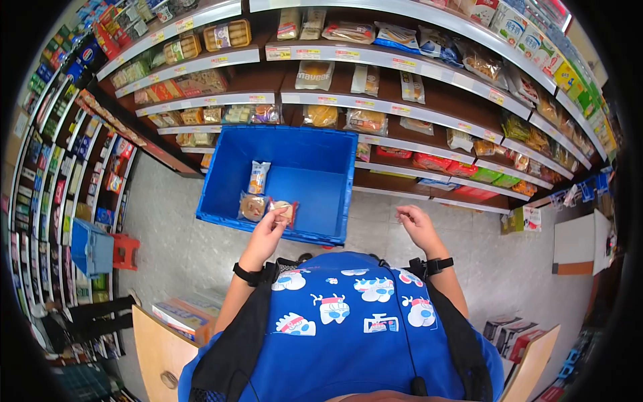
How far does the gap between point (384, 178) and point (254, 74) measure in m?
1.03

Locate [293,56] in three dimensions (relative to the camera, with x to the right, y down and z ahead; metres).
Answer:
(-0.059, -0.386, 0.454)

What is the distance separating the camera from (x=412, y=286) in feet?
0.89

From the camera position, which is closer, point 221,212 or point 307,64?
point 307,64

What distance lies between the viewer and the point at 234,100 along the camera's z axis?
66.3cm

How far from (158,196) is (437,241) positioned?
213.2cm

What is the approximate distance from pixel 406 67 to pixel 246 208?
3.001 ft

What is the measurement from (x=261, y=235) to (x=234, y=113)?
65.9 centimetres

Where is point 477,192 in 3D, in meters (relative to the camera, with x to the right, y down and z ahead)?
(1.171, -0.057, 1.150)

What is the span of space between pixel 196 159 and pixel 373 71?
1321mm

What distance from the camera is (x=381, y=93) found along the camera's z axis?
576 mm

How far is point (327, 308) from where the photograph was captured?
256 mm

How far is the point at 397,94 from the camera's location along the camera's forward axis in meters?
0.57

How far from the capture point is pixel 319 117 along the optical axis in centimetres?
79.7

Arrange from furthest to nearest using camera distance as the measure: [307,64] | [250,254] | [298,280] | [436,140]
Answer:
[436,140] → [307,64] → [250,254] → [298,280]

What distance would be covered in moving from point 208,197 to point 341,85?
2.179 ft

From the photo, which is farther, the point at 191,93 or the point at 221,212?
the point at 221,212

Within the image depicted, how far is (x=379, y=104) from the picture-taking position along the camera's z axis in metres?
0.59

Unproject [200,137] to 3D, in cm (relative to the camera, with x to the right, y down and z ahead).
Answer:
(-71.1, -38.3, 108.5)

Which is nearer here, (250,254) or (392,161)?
(250,254)

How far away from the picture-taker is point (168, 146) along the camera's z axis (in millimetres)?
1114

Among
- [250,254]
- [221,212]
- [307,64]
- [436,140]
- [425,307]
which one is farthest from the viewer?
[221,212]

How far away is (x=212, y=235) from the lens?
149.7cm
